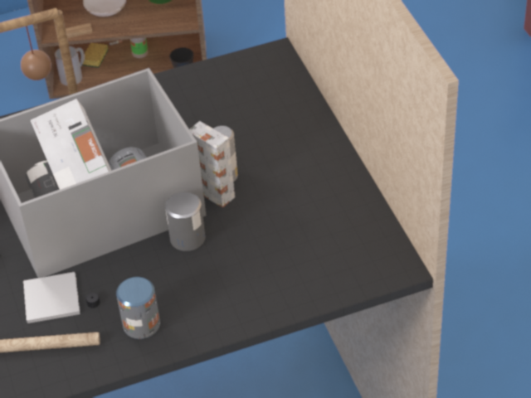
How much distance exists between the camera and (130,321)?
2.63 meters

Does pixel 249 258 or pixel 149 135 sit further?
pixel 149 135

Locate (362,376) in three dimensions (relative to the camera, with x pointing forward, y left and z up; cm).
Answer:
(356.8, -25.6, -47.2)

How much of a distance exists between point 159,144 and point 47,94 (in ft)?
5.26

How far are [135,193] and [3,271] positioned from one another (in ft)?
1.08

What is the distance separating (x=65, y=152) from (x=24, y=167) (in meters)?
0.22

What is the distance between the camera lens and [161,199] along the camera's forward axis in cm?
279.9

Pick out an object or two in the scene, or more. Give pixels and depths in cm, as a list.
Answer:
- tile [51, 298]: 274.4 cm
- box [70, 144]: 273.6 cm

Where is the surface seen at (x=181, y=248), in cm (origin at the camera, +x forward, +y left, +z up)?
(281.6, 17.6, -10.3)

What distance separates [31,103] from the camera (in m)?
4.53

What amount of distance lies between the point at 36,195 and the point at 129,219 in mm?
196

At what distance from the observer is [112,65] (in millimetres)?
4622

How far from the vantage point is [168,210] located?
276.0cm

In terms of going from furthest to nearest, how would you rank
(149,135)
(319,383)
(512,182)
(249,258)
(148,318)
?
(512,182), (319,383), (149,135), (249,258), (148,318)

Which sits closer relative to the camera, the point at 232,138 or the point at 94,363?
the point at 94,363

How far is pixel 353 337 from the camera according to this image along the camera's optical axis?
3.54 meters

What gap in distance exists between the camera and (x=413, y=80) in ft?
8.23

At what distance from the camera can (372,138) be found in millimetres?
2859
